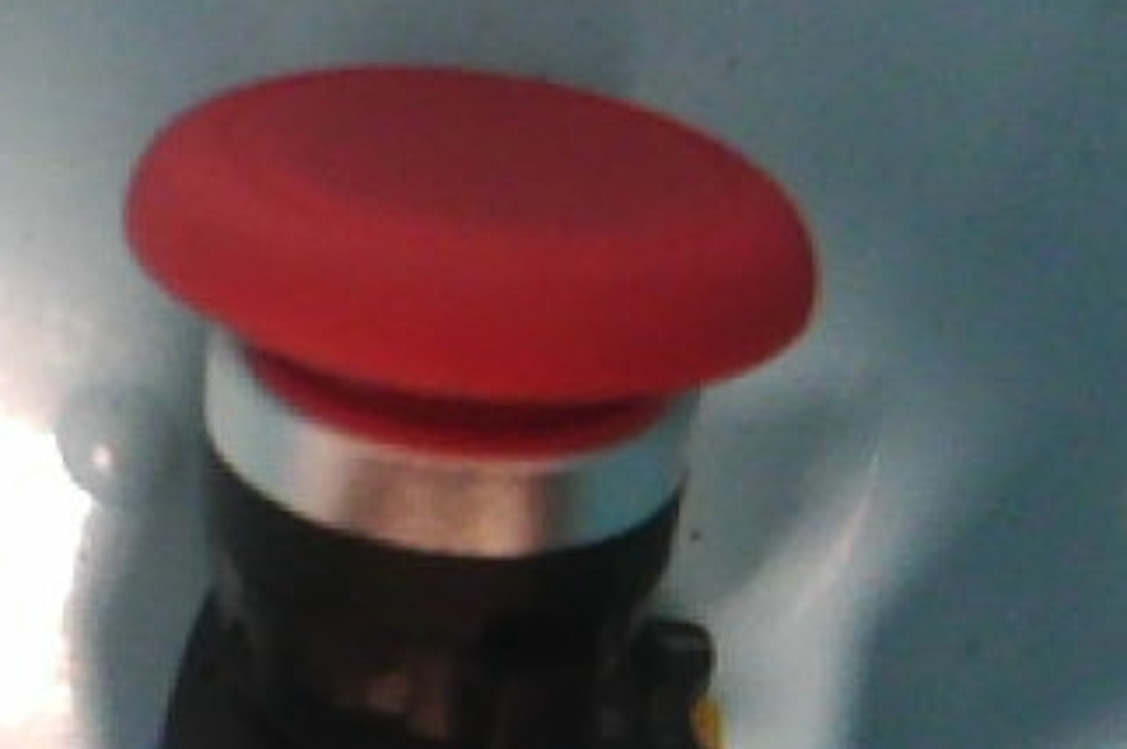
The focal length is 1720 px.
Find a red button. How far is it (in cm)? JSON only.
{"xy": [456, 236], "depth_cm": 8.8}
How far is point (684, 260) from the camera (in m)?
0.090
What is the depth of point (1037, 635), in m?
0.135
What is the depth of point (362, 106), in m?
0.100
